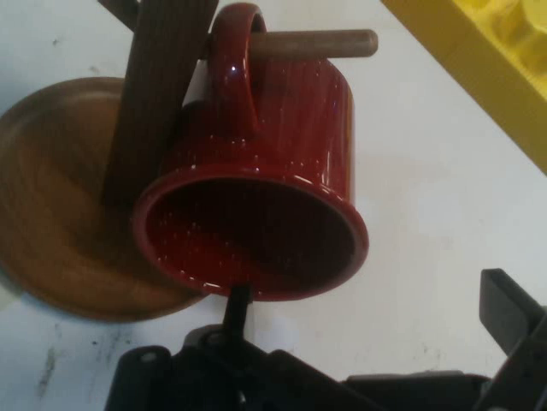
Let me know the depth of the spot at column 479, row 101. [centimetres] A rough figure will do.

74 cm

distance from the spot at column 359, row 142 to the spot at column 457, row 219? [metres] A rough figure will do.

0.09 m

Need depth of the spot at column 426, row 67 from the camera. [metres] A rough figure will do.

0.46 m

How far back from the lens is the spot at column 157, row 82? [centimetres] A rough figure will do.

19 cm

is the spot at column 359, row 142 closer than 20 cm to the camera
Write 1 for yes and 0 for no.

0

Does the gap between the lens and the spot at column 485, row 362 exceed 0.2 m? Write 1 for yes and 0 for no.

1

